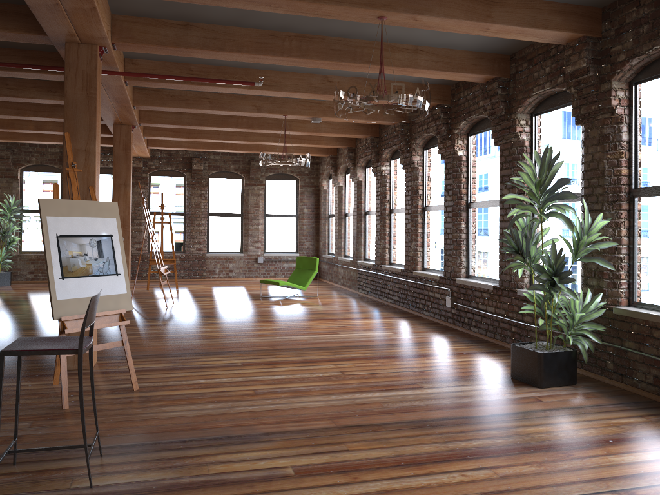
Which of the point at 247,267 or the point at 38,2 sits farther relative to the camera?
the point at 247,267

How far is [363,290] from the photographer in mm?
11753

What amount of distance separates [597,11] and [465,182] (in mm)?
3117

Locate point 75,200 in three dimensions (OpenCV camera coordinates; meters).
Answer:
(-2.09, -0.17, 4.68)

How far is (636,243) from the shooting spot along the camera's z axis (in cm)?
504

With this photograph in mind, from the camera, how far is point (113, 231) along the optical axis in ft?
16.0

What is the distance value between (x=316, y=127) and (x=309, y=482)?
8.12 metres

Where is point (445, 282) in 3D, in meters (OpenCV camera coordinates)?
(1.66, 0.88, 8.21)

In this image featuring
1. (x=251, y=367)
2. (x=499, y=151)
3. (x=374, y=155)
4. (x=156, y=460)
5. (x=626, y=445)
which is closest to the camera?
(x=156, y=460)

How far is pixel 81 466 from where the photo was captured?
3.20m

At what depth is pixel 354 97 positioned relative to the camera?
4452 mm

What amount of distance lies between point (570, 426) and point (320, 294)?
26.7ft

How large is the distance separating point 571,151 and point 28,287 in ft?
37.5

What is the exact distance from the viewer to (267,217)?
1531 cm

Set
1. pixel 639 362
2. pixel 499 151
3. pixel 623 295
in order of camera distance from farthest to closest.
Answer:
pixel 499 151 > pixel 623 295 > pixel 639 362

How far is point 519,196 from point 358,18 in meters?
2.09

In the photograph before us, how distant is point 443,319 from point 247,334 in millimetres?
2863

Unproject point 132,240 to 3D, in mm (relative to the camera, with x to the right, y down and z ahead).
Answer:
(-4930, 490, 14249)

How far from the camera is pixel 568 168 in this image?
5.97m

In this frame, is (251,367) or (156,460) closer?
(156,460)

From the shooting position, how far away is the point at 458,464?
3.29 m

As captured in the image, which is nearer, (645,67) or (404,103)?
(404,103)

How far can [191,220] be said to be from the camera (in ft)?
48.0
